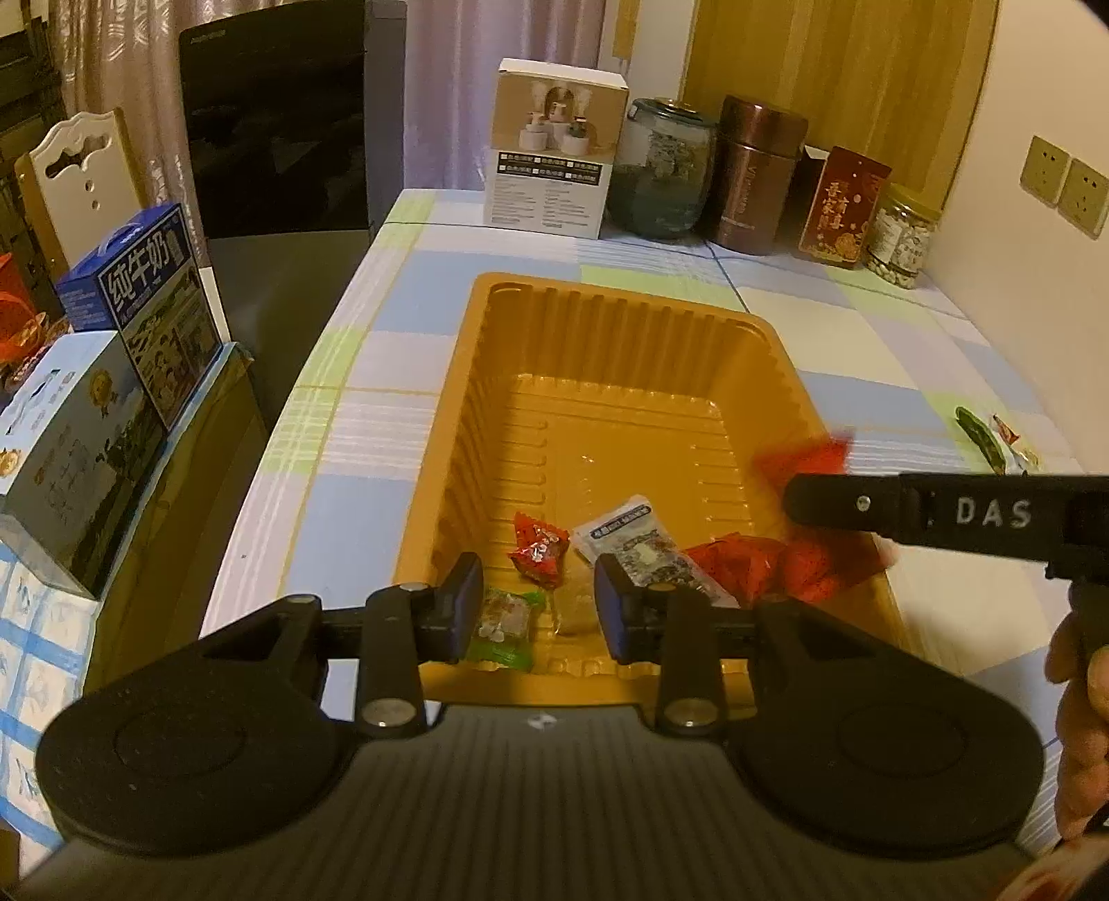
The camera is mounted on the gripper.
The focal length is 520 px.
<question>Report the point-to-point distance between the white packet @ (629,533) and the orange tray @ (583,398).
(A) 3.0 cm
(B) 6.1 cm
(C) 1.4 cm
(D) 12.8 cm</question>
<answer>D</answer>
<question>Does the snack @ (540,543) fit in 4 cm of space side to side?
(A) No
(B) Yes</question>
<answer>B</answer>
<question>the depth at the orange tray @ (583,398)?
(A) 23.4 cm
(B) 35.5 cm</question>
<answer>B</answer>
